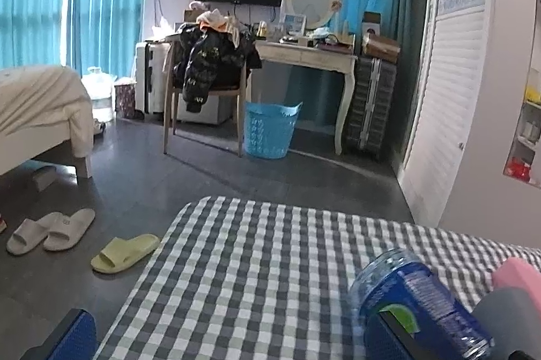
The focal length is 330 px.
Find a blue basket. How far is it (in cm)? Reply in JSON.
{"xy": [269, 124], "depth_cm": 194.5}
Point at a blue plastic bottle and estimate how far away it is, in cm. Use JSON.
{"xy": [398, 284], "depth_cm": 20.7}
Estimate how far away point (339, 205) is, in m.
1.599
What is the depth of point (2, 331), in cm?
75.4
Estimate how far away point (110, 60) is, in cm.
298.2
